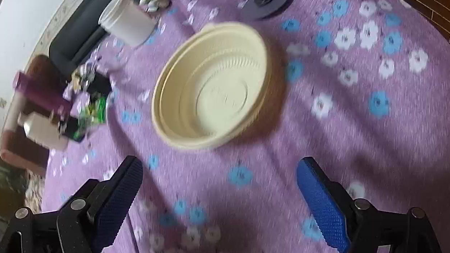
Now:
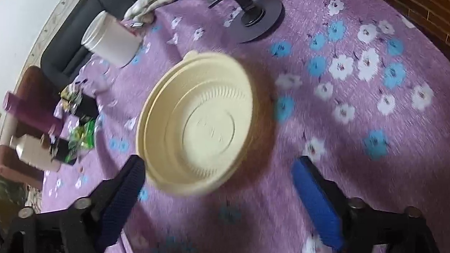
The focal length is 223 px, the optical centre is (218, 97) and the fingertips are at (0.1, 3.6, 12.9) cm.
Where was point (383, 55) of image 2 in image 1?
[382, 26]
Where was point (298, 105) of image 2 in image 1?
[307, 68]
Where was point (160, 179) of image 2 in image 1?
[173, 143]
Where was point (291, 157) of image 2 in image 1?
[302, 113]
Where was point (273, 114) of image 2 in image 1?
[284, 75]
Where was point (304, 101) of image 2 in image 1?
[313, 65]
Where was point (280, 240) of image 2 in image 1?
[291, 197]
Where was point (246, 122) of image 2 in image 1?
[258, 86]
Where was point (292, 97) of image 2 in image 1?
[301, 61]
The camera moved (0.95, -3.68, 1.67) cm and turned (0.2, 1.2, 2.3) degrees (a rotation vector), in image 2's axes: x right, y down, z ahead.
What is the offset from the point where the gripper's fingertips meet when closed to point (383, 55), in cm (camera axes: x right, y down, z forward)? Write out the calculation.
Match in image 1: (382, 26)
Lens distortion: too large to triangulate
Depth by eye ≈ 14.6 cm
Right of the camera ≈ 13.8 cm
Down from the camera ≈ -3.5 cm
Offset = (right, down, depth) − fingertips = (13.8, -3.5, 14.6) − (0.1, 3.6, 12.9) = (13.7, -7.1, 1.7) cm
Would closing now pinch that exact spot? no
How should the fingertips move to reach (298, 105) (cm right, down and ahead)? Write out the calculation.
Match in image 1: (307, 68)
Lens distortion: too large to triangulate
Depth by eye ≈ 18.1 cm
Right of the camera ≈ 6.8 cm
Down from the camera ≈ 0.7 cm
Offset = (right, down, depth) − fingertips = (6.8, 0.7, 18.1) − (0.1, 3.6, 12.9) = (6.7, -2.9, 5.2) cm
Would closing now pinch that exact spot? no
